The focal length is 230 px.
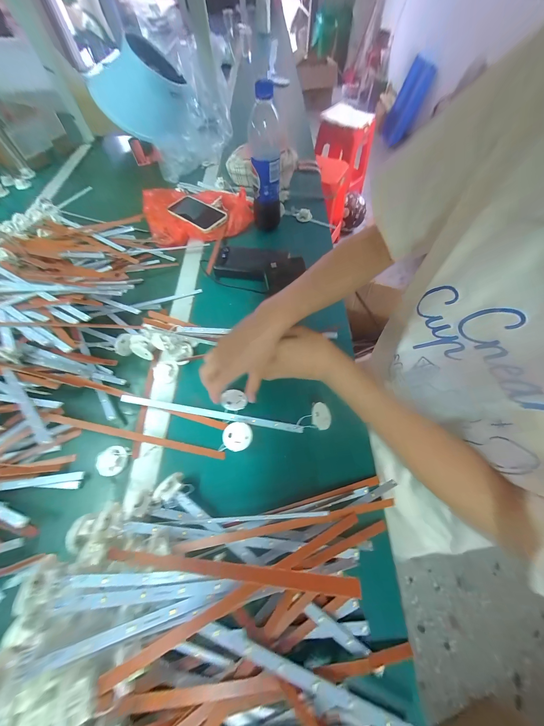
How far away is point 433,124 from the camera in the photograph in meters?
0.237

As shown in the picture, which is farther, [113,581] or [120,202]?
[120,202]

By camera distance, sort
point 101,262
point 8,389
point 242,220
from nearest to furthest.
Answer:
point 8,389 < point 101,262 < point 242,220

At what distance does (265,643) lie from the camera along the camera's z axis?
0.232m

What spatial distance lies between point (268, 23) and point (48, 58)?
164.0 centimetres

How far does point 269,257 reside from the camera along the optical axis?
1.606 ft

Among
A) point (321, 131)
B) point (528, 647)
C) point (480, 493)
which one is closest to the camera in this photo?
point (480, 493)

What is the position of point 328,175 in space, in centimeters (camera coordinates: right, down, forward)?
(30.7, -101.6, 127.0)

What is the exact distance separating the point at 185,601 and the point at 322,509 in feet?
0.551

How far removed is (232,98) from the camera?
124.8cm

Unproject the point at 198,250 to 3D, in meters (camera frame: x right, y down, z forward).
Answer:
(-0.166, -0.255, 0.531)

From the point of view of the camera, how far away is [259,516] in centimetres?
28.7

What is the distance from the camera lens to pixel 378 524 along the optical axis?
29.3 centimetres

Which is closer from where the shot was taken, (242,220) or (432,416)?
(432,416)

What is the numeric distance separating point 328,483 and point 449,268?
0.938ft

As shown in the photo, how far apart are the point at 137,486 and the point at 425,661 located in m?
1.052

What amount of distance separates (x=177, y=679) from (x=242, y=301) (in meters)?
0.479

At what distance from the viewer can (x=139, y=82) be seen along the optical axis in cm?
55.8

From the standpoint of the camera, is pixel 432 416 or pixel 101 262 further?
pixel 101 262

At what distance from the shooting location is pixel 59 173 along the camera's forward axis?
699 mm

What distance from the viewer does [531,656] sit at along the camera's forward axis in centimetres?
69.6

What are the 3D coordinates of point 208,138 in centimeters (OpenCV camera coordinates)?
(-18.3, -64.4, 67.5)

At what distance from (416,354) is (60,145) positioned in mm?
1090
